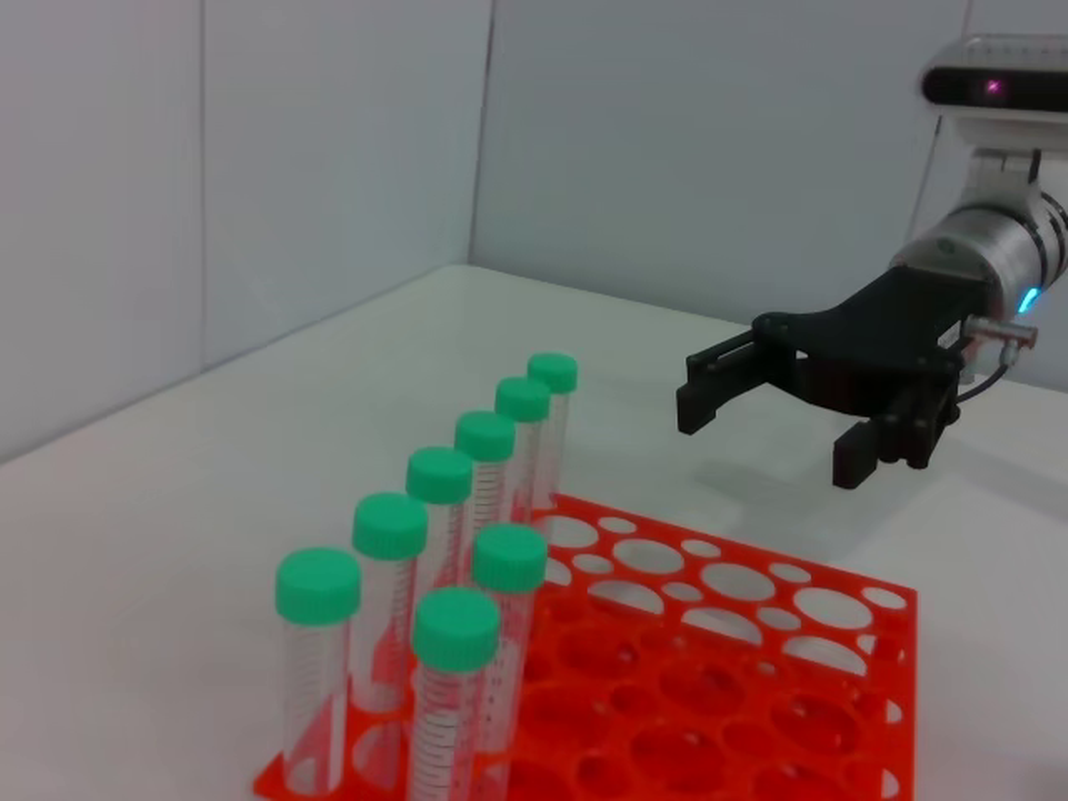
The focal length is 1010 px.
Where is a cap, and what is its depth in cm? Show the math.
Pixel: (458, 618)
Edges: (414, 629), (498, 629)
Size in the image = 498 - 414 = 84 px
True size ≈ 2.0 cm
Distance = focal length * true size / size in the image = 1010 * 2.0 / 84 = 24.0 cm
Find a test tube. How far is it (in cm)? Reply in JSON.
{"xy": [317, 583], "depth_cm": 25.1}
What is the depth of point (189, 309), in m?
0.634
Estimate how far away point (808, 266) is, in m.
0.900
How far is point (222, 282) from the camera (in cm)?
65.7
